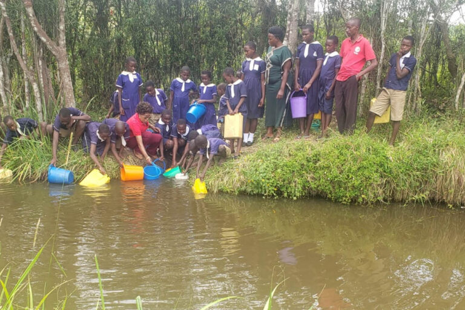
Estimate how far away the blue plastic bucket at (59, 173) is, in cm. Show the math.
Opposite edges: (47, 175), (73, 175)
Real size ≈ 39.0 cm
Apparent size = 73 - 47 = 26 px
Focal length ≈ 420 px
Depth = focal length · real size / apparent size = 420 · 39.0 / 26 = 630.0 cm
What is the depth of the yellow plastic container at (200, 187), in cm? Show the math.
Opposite edges: (192, 188), (206, 188)
Real size ≈ 20.8 cm
Apparent size = 206 - 192 = 14 px
Depth = focal length · real size / apparent size = 420 · 20.8 / 14 = 624.0 cm
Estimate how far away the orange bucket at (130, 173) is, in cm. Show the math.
Opposite edges: (120, 172), (143, 172)
Real size ≈ 36.2 cm
Apparent size = 143 - 120 = 23 px
Depth = focal length · real size / apparent size = 420 · 36.2 / 23 = 661.0 cm
